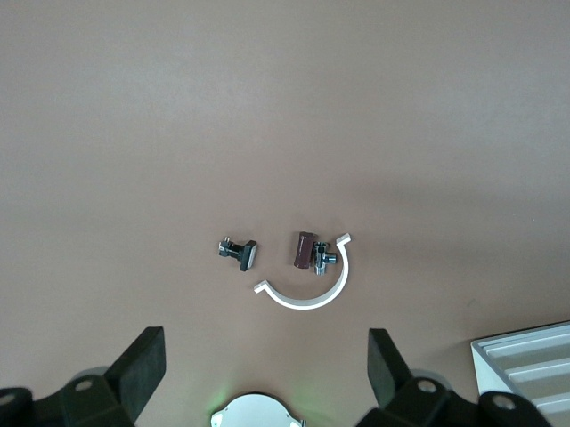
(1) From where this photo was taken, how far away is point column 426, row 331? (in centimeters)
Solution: Looks like 66.1 cm.
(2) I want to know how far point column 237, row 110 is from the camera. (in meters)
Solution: I'd say 0.576 m.
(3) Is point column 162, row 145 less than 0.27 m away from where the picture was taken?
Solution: No.
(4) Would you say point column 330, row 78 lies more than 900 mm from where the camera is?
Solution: No.
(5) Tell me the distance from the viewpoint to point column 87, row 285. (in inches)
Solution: It's about 26.1 in away.
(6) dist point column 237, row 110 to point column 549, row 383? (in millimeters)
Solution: It's about 682 mm.
